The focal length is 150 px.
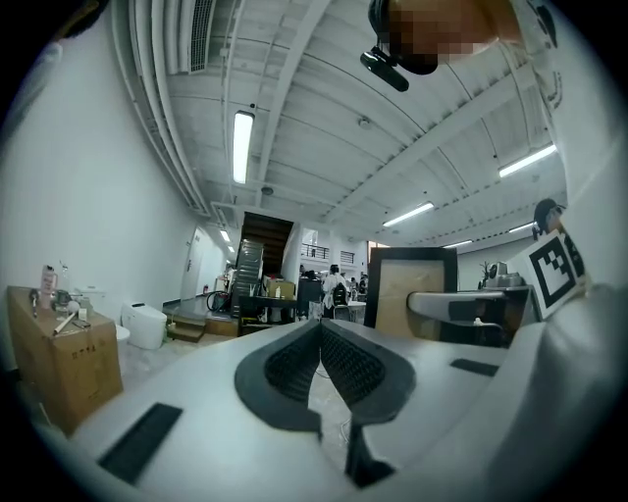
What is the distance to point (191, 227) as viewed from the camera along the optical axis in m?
2.98

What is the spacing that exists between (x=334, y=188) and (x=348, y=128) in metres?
1.19

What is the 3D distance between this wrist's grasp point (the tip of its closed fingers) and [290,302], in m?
2.51

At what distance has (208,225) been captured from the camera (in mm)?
3771

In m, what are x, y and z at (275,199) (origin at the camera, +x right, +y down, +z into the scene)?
(-0.897, -1.058, 3.032)

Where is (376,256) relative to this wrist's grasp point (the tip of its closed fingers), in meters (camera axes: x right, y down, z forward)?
(0.069, -0.043, 0.076)

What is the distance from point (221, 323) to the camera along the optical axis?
2.25 m

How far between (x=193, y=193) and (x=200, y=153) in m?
0.83

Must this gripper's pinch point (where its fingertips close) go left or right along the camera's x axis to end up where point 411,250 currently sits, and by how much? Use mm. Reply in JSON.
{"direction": "right", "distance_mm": 109}

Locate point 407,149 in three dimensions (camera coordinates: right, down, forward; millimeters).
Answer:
(1182, -1298, 1548)

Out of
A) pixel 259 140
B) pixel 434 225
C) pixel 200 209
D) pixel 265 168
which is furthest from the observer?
pixel 434 225

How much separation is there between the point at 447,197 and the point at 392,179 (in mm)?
1338

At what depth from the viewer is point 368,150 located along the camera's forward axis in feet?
5.62

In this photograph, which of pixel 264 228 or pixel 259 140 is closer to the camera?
pixel 259 140

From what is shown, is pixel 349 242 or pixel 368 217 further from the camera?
pixel 349 242

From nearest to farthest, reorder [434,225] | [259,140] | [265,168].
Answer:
[259,140]
[265,168]
[434,225]

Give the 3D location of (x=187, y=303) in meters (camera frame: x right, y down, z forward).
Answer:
(-3.165, 1.347, 2.840)

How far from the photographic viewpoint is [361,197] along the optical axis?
2.49 meters

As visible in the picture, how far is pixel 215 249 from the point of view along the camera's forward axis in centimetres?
495.7

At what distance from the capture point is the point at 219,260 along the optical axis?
16.637 feet

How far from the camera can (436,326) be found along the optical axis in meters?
0.14

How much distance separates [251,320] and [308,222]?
2422 millimetres

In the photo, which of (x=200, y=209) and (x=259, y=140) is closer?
(x=259, y=140)

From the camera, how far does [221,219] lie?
11.126ft

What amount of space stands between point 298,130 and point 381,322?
2.05m

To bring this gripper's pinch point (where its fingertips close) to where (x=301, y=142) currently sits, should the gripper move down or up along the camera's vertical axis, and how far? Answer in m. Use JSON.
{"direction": "up", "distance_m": 1.432}

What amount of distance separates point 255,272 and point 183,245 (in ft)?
6.08
